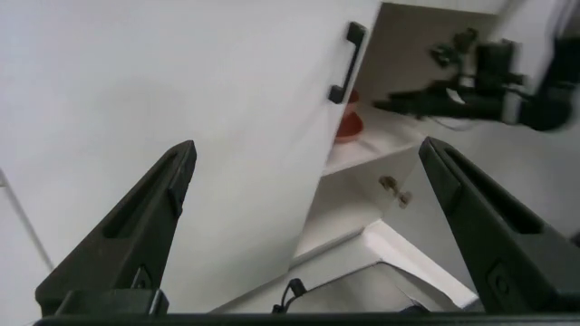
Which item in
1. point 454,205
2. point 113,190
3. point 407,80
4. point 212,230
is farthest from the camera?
point 407,80

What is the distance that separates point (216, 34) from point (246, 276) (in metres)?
0.44

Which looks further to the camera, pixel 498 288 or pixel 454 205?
pixel 454 205

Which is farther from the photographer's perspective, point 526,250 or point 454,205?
point 454,205

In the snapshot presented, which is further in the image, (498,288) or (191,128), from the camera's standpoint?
(191,128)

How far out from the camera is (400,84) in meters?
0.76

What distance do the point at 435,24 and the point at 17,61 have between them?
728mm

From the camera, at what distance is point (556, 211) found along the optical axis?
0.59 metres

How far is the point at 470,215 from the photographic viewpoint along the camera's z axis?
96 millimetres

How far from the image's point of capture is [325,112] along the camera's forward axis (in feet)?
1.22

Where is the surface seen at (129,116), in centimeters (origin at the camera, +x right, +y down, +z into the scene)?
(-13.1, -4.4, 24.1)

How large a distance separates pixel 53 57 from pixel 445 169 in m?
0.24

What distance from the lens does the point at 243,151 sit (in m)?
0.34

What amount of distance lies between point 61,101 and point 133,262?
7.61 inches

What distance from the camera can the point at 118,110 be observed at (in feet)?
0.76

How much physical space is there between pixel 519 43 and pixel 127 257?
72.7 cm

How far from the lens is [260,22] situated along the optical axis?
0.25 metres

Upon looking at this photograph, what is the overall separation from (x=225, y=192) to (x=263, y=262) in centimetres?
24.3

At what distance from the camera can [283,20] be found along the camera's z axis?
10.23 inches

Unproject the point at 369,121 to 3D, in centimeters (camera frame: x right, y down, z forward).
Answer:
(19.0, -11.5, 71.1)

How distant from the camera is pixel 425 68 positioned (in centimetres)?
70.2

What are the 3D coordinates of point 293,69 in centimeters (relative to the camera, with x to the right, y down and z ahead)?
(0.3, -10.2, 30.2)

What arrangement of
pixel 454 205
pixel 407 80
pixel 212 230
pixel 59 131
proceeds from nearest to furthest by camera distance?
pixel 454 205, pixel 59 131, pixel 212 230, pixel 407 80
